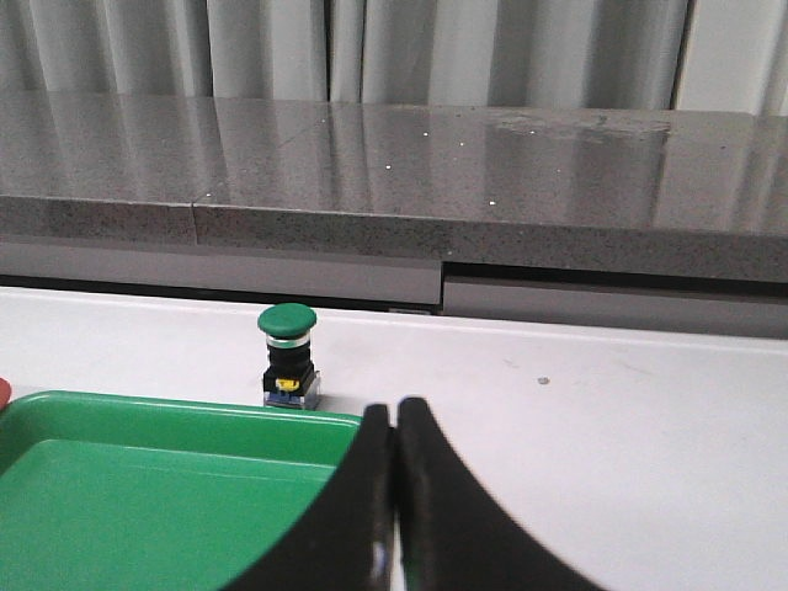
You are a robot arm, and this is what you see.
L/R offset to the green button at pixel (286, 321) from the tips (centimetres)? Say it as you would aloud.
left seven centimetres

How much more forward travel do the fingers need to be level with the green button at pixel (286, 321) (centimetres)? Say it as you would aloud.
twenty-six centimetres

